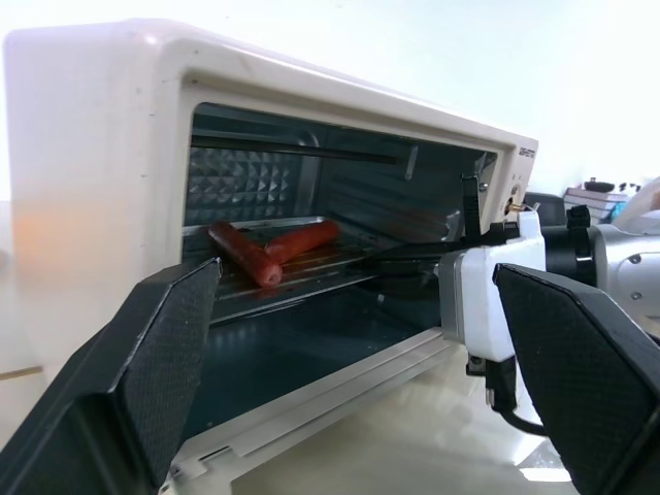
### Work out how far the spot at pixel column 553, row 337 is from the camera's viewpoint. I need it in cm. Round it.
Roughly 8 cm.

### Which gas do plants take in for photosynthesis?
Carbon dioxide

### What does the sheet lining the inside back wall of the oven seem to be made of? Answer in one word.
Metal

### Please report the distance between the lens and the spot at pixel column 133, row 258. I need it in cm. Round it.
Somewhere near 14 cm.

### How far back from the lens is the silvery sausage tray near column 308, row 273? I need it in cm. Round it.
Around 38 cm.

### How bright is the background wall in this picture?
Very bright, nearly overexposed

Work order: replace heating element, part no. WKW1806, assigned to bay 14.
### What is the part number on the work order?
The part number is WKW1806.

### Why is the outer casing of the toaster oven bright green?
The oven's outer casing isn't green; it is white or cream.

